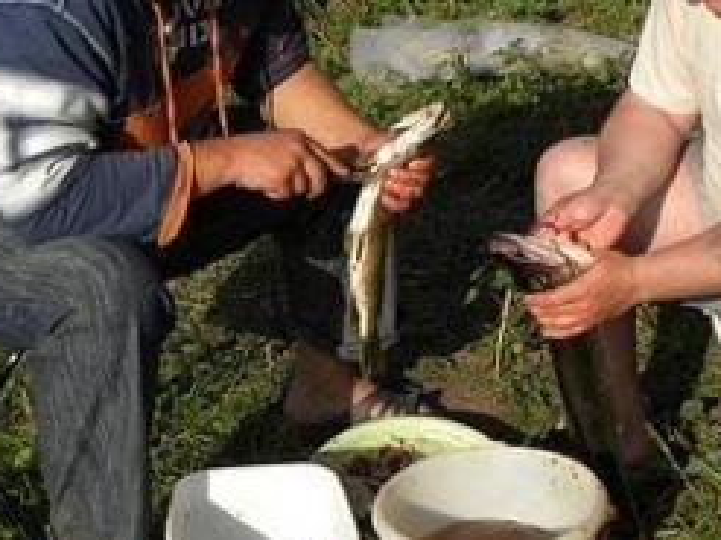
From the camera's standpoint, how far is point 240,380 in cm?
409

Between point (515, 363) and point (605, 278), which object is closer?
point (605, 278)

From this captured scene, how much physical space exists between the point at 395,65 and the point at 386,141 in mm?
2668

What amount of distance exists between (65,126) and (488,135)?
2.61 m

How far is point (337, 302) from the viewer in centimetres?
363

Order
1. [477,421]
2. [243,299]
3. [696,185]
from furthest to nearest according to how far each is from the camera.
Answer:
[243,299], [477,421], [696,185]

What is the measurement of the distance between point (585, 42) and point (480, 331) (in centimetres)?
188

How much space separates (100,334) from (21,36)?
516 mm

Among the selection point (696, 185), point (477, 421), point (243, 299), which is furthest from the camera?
point (243, 299)

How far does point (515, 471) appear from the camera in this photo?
2.89m

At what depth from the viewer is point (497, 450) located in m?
2.89

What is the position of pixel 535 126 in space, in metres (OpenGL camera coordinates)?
(0.56, 0.46, -5.28)

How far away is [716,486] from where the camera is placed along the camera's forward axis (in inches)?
135

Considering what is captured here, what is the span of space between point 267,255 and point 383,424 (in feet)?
5.12

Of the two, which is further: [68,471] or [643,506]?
[643,506]

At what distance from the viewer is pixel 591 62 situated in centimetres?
570

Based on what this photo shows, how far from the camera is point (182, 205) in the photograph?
291 cm

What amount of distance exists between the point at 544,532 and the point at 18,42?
123cm

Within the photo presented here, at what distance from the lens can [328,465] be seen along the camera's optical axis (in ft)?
10.6

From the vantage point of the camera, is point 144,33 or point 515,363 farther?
point 515,363

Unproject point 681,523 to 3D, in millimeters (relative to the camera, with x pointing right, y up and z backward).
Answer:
(648, -512, -3342)

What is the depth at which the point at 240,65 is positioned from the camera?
11.6 feet

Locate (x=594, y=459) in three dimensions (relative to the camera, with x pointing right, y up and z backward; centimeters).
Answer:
(44, -35, -310)
